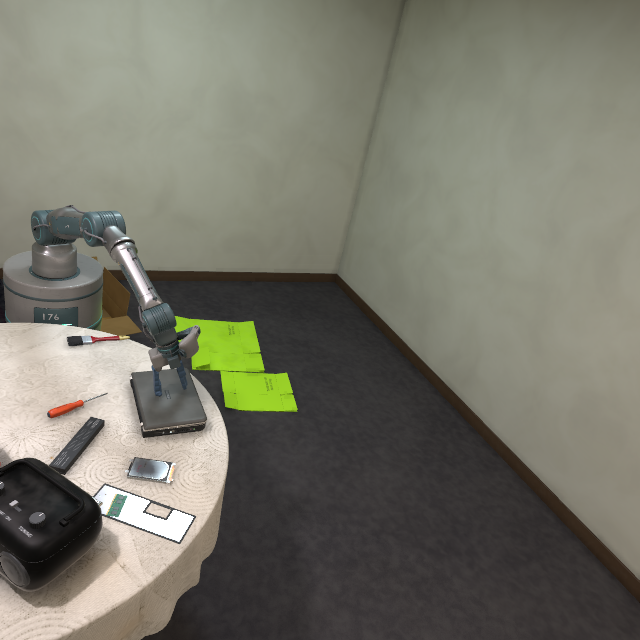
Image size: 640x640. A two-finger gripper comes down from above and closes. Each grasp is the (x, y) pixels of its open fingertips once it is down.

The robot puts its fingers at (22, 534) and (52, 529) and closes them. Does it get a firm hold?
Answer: No

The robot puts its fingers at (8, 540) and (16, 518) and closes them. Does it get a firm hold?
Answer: No

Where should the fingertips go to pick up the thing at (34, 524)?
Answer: [[22, 525], [51, 520]]

